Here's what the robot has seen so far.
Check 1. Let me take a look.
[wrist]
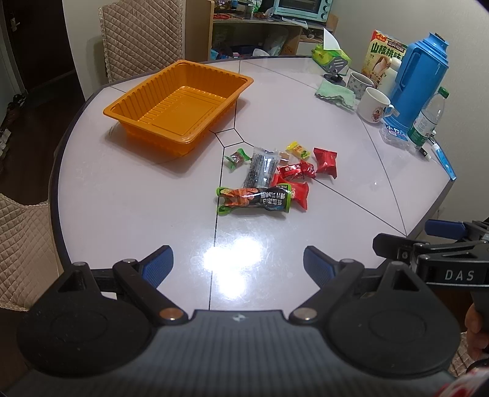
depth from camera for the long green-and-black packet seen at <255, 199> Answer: 33.9 cm.
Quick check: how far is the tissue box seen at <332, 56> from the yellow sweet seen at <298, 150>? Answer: 53.5 cm.
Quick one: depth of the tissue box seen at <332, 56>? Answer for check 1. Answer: 68.2 cm.
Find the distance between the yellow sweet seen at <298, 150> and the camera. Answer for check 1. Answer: 43.8 cm.
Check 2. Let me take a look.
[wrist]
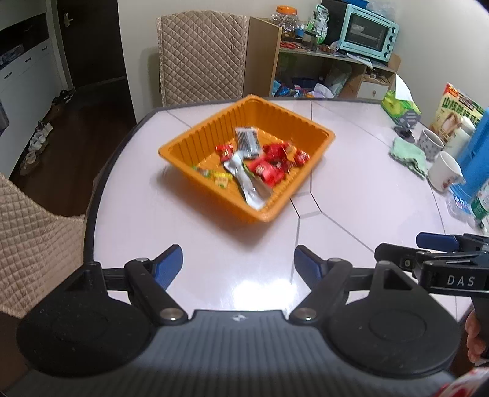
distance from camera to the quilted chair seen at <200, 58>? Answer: 97.0 cm.
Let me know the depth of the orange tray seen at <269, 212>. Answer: 28.8 cm.
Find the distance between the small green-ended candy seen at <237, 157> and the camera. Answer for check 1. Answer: 40.3 cm.
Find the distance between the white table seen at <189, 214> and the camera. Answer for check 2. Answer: 35.9 cm.
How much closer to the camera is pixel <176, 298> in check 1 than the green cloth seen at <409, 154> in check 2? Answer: 21.4 cm.
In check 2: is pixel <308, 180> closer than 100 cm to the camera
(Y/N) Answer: Y.
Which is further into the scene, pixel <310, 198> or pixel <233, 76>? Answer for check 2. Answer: Pixel <233, 76>.
